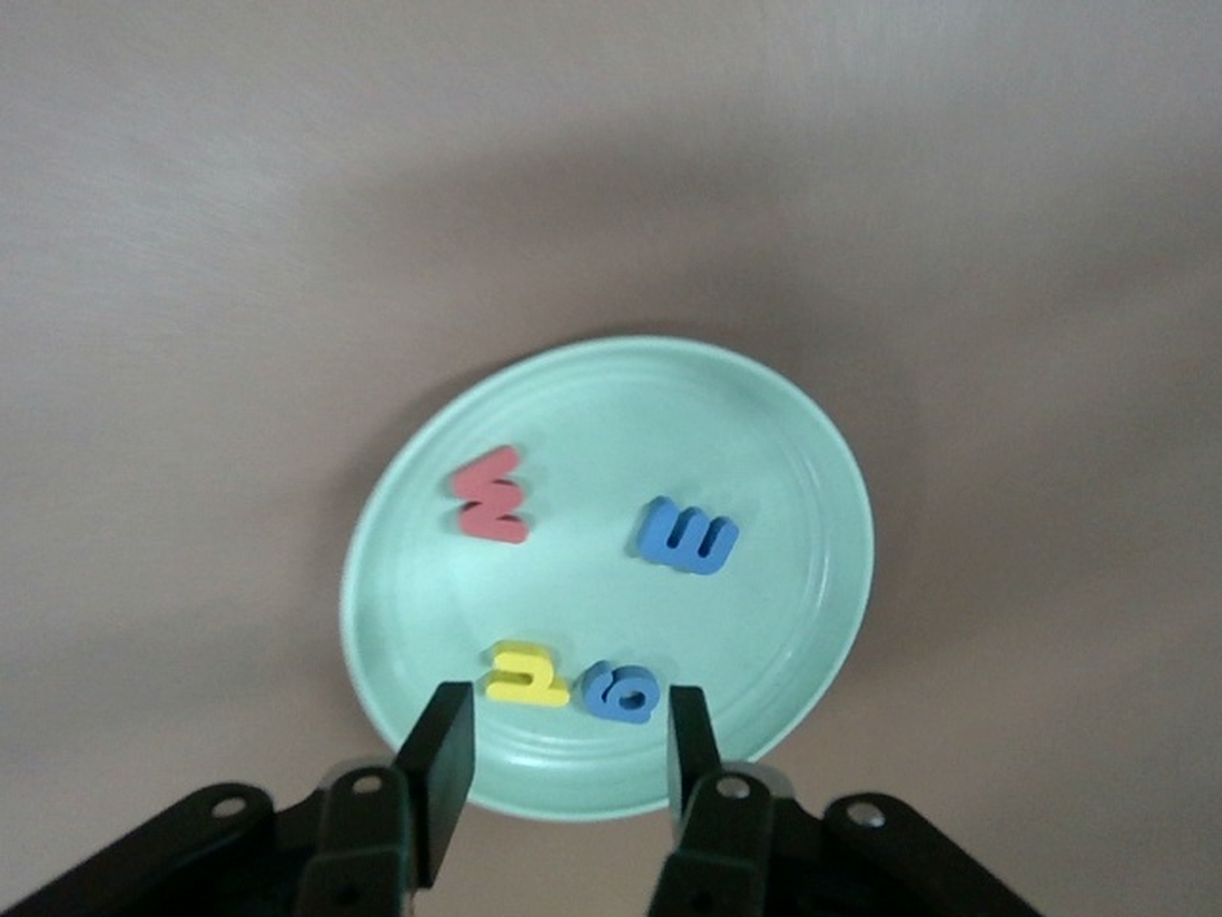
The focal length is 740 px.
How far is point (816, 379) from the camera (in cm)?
28.9
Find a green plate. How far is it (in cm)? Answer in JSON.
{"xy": [617, 421], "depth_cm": 27.1}
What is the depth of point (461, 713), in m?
0.149
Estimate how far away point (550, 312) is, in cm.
25.7
